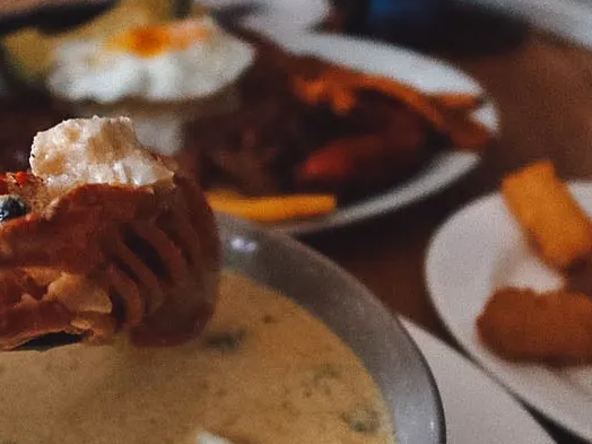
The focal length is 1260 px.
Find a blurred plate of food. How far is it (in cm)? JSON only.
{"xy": [205, 111], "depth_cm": 53.3}
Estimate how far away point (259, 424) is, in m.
0.34
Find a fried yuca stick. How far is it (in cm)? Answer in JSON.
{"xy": [540, 325], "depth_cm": 41.0}
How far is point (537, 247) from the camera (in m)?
0.48
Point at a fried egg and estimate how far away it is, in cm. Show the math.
Position in the image: (150, 63)
Opposite edges: (46, 77), (253, 53)
Apparent size = sqrt((253 - 46)**2 + (77 - 53)**2) = 208 px
Actual size ~ 8.8 cm
Distance = focal length * actual size / apparent size = 1260 * 8.8 / 208 = 53.3 cm
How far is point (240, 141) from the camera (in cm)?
49.9
